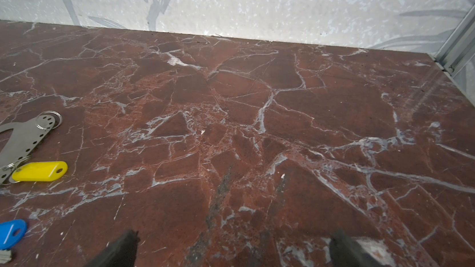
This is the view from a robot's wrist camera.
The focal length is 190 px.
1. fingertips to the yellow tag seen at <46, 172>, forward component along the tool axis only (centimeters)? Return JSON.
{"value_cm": 9.6}
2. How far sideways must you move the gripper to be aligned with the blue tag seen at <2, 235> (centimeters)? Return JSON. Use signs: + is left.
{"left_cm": 18.8}
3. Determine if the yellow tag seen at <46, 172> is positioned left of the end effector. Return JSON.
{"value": true}
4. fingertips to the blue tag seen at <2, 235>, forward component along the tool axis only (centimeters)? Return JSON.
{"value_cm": 4.6}
